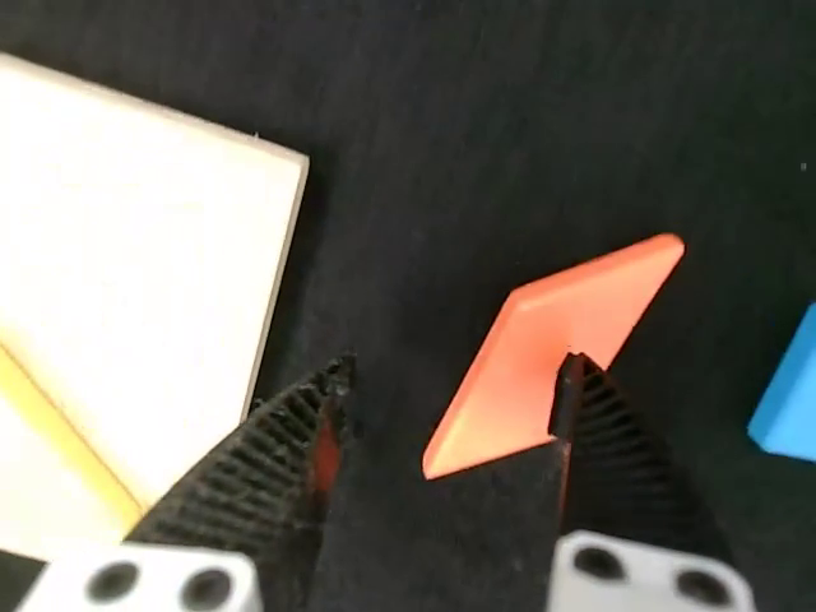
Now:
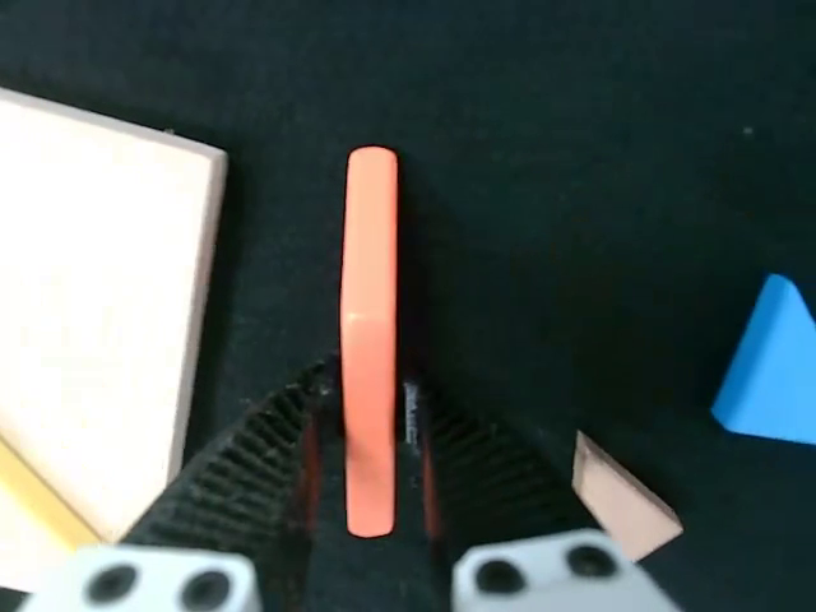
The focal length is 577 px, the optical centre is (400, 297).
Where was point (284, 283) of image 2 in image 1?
[352, 285]
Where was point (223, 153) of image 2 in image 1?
[306, 158]
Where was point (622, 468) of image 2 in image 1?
hidden
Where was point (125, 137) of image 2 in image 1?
[217, 138]
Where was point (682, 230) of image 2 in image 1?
[737, 255]
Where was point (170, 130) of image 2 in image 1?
[257, 134]
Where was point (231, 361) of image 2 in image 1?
[293, 356]
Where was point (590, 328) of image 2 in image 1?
[641, 343]
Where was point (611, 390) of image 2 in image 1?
[655, 403]
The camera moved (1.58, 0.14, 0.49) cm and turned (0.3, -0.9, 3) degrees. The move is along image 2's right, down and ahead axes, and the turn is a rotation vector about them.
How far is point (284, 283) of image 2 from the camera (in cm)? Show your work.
In image 1: (352, 285)
Lens distortion: small
With the camera's turn undone = (352, 285) rotated by (-0.3, 0.9, -3) degrees = (361, 290)
Shift in x = 361 - 284 = 77 px
Pixels from centre = 361 - 400 = -39 px
Depth = (focal length * move right - pixels from centre * move ahead) / shift = (577 * 1.58 - (-39) * 0.49) / 77 = (911.66 - (-19.11)) / 77 = 930.77 / 77 = 12.1 cm
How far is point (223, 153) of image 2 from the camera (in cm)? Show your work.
In image 1: (306, 158)
Lens distortion: small
With the camera's turn undone = (306, 158) rotated by (-0.3, 0.9, -3) degrees = (308, 166)
Shift in x = 308 - 223 = 85 px
Pixels from centre = 308 - 400 = -92 px
Depth = (focal length * move right - pixels from centre * move ahead) / shift = (577 * 1.58 - (-92) * 0.49) / 85 = (911.66 - (-45.08)) / 85 = 956.74 / 85 = 11.3 cm
